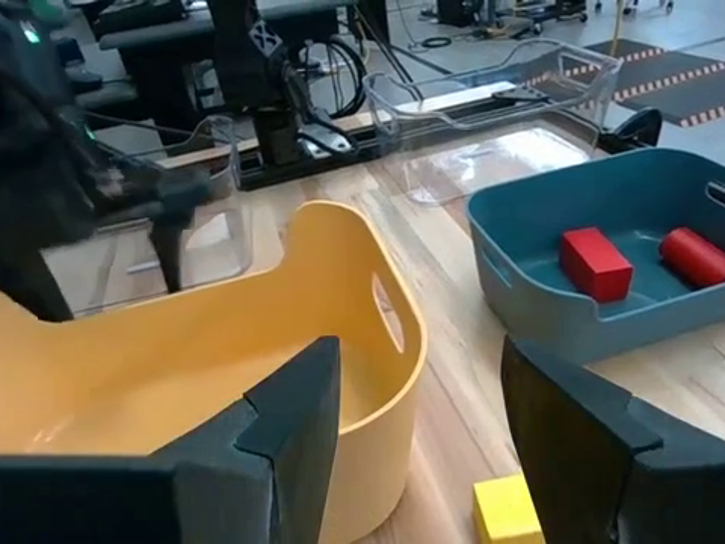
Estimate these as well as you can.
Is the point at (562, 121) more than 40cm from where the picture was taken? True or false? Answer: true
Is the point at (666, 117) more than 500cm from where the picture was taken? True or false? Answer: false
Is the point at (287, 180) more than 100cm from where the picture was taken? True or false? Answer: false
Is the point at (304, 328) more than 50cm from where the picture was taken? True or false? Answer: false
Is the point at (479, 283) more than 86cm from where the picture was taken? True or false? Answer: false
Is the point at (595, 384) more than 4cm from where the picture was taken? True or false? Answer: true
